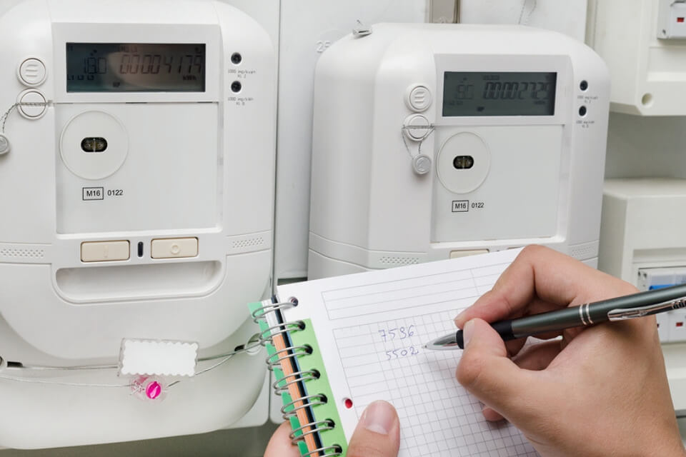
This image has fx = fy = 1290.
Input: What would you say the width of the white plastic casing @ (444,197) is?
Output: About 0.184 m.
Input: Longest visible extent of the white plastic seal tag @ (158,358)?
Output: About 0.046 m.
Input: Find the distance between the white plastic seal tag @ (158,358) and the camera.
Output: About 0.764 m.
Input: What's the span of the digital meter reading @ (135,67) along its longest direction?
Output: About 0.079 m.
Input: From where this photo was taken, how far away is the white plastic casing @ (444,197)?
Output: About 0.802 m.
